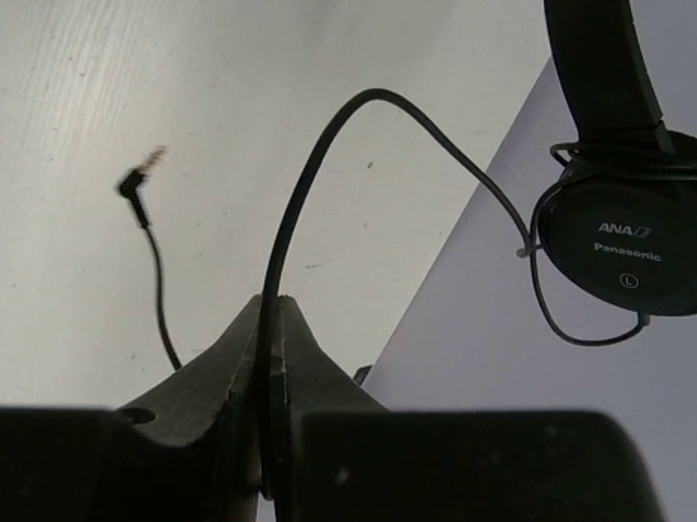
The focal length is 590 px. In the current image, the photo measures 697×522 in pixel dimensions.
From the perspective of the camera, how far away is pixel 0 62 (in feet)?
0.917

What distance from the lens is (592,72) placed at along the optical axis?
0.192 meters

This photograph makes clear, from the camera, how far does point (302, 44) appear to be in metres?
0.410

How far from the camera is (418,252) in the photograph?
710 millimetres

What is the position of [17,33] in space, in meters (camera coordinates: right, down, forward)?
(-0.167, -0.115, 0.278)

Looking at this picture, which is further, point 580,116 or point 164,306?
point 164,306

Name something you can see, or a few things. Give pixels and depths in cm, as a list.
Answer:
- plug (135, 186): 37.9 cm

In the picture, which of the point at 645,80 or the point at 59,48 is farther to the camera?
the point at 59,48

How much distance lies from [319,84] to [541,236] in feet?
0.854

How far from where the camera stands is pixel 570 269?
0.234m

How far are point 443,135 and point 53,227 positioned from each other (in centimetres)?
38.2

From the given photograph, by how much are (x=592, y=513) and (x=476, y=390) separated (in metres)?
0.725

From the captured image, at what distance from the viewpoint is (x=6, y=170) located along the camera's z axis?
312mm

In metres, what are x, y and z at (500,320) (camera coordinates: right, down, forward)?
(0.177, 0.069, 0.709)

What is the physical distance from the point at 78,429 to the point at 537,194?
694mm

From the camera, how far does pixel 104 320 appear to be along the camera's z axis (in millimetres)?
426

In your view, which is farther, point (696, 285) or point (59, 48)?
point (59, 48)

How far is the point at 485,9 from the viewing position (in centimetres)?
53.3
